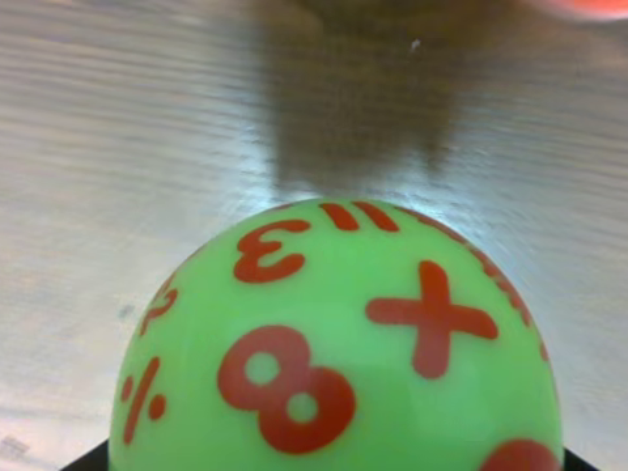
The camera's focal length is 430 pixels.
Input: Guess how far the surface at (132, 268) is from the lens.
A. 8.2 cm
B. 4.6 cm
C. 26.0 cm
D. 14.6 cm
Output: D
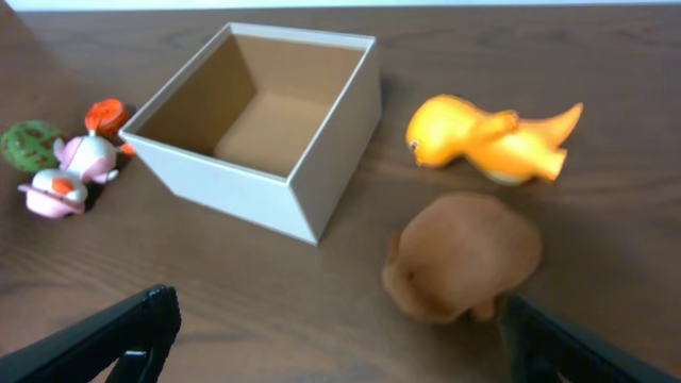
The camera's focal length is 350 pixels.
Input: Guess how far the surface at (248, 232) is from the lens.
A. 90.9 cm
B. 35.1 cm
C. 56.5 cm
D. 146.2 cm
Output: B
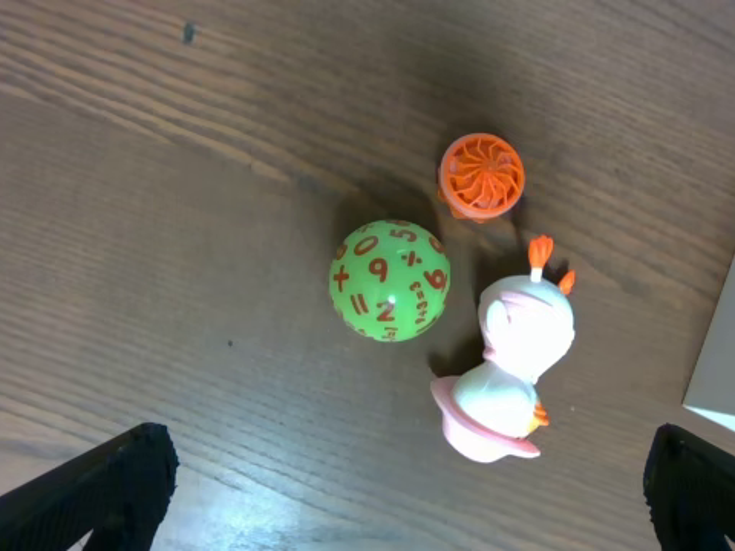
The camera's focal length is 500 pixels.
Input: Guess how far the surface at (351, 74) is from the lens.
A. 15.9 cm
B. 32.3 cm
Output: B
